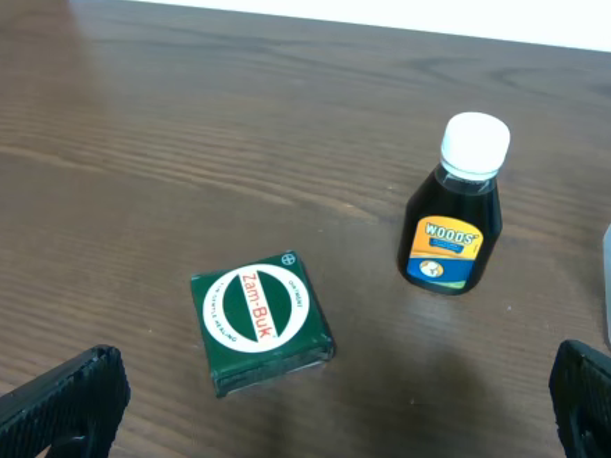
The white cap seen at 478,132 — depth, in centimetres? 21.5cm
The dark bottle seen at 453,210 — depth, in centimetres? 23.6cm
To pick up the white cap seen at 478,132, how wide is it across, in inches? 1.2in
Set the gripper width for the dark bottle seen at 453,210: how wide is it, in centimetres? 4.6cm
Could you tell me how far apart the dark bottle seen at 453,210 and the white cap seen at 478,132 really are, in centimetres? 4.3cm
